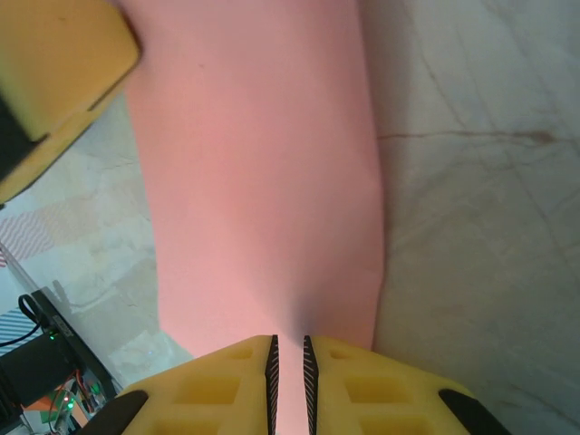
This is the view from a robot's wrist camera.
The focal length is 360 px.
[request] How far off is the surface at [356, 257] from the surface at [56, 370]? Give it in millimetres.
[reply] 438 millimetres.
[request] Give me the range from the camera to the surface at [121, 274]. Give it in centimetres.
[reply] 19.4 centimetres.
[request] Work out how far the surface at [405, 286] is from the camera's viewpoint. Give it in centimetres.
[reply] 7.1 centimetres.
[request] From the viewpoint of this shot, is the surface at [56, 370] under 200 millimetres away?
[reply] No.
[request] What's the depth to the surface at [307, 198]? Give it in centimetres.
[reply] 7.9 centimetres.
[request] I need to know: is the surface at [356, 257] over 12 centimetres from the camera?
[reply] No.
